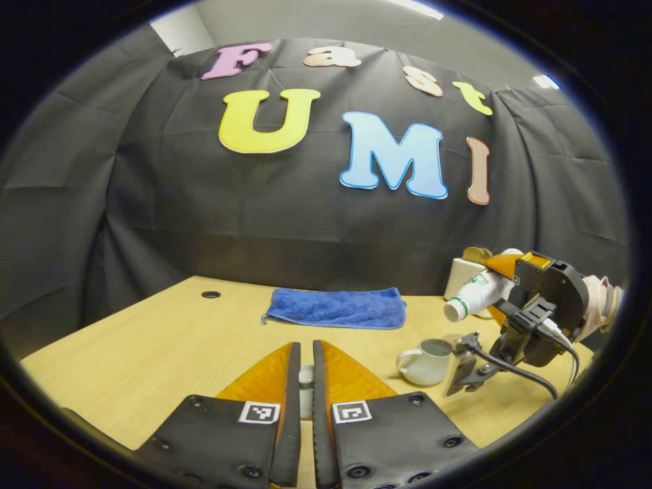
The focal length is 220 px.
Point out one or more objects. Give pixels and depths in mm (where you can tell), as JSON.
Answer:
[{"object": "blue cloth", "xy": [335, 309], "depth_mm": 528}, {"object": "table", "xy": [173, 353], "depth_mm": 252}, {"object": "teapot lid", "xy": [306, 392]}]

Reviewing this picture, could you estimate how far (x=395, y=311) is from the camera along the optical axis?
0.54m

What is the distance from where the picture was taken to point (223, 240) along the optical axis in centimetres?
65.9

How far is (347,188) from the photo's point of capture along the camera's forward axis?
26.79 inches

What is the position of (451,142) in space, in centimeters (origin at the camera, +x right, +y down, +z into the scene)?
(52.0, -46.9, 69.0)

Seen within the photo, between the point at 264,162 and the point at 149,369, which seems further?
the point at 264,162

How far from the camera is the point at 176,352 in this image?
25.8 centimetres

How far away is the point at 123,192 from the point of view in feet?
1.66

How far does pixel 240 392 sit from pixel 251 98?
88.1 cm

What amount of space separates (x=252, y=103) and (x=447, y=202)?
2.666 ft

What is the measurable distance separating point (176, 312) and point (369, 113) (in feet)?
3.04

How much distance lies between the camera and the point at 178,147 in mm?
550

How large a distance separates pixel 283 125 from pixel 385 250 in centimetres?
58.6

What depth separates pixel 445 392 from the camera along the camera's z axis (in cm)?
22.7

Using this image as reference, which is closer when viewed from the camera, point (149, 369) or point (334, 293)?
point (149, 369)

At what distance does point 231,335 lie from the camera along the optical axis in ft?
1.20

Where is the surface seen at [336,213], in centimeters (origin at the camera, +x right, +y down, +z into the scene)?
(3.4, -11.1, 69.0)

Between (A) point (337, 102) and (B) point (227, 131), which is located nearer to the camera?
(B) point (227, 131)
